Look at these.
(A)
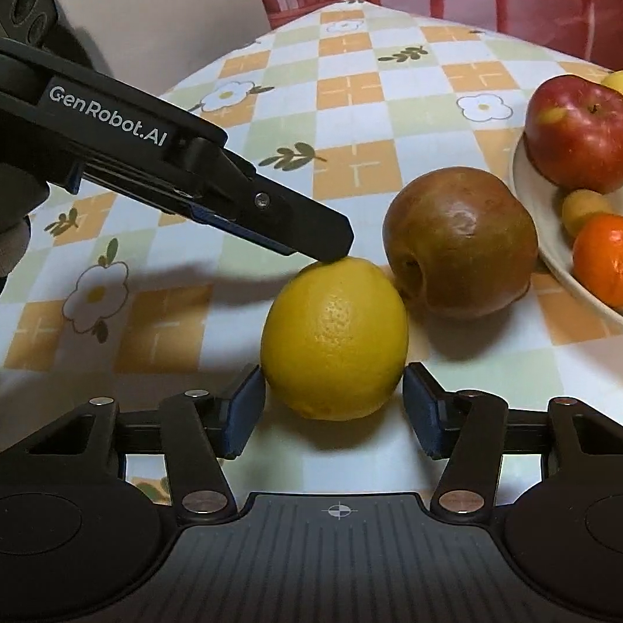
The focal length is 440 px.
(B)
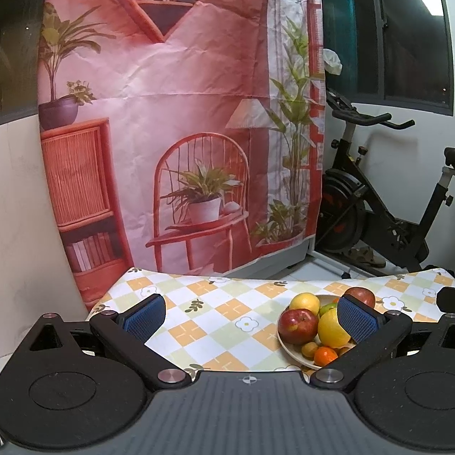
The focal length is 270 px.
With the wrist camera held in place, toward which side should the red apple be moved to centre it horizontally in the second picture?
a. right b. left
b
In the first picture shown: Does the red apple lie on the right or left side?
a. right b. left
a
